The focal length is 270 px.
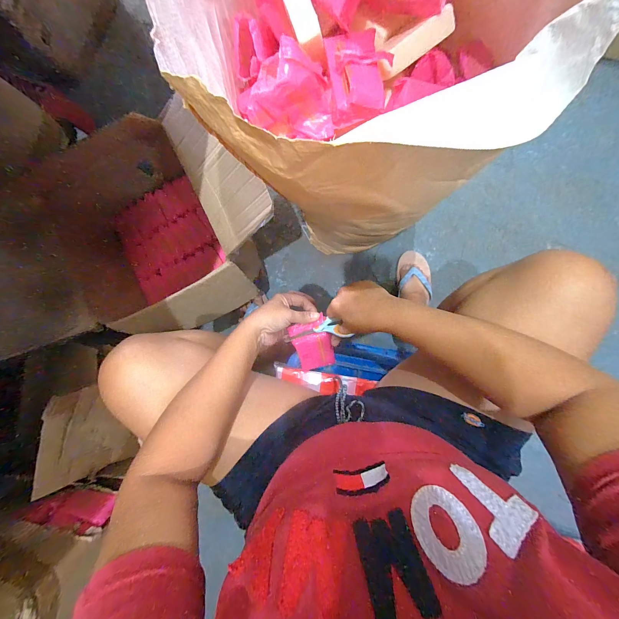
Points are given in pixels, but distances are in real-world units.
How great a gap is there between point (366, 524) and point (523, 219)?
2.814ft

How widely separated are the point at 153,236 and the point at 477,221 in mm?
916

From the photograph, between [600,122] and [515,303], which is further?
[600,122]

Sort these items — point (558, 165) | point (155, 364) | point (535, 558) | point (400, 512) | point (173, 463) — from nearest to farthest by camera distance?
1. point (535, 558)
2. point (400, 512)
3. point (173, 463)
4. point (155, 364)
5. point (558, 165)

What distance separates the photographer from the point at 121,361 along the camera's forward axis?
0.35m

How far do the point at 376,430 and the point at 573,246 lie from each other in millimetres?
822

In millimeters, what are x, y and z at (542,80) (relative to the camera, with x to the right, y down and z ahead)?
(152, -150, 174)

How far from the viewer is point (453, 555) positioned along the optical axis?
0.19 metres

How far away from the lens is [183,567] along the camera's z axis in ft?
0.77

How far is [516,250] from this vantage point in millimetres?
740

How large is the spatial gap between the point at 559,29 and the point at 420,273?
1.872 ft

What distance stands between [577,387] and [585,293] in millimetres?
112

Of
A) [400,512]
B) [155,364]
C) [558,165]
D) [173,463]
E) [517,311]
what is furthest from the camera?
[558,165]

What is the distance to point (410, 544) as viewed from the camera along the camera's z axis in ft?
0.69

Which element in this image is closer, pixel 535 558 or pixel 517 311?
pixel 535 558

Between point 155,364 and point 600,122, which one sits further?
point 600,122

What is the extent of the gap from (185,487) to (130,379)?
0.15 m

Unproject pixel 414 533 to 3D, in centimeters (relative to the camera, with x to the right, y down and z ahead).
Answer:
(8.4, 17.8, 21.2)

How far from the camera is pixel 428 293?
2.357ft

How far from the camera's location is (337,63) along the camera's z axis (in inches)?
11.93

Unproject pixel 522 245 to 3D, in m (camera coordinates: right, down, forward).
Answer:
(0.589, -0.177, 0.737)

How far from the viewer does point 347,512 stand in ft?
0.75

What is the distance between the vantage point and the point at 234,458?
14.98 inches
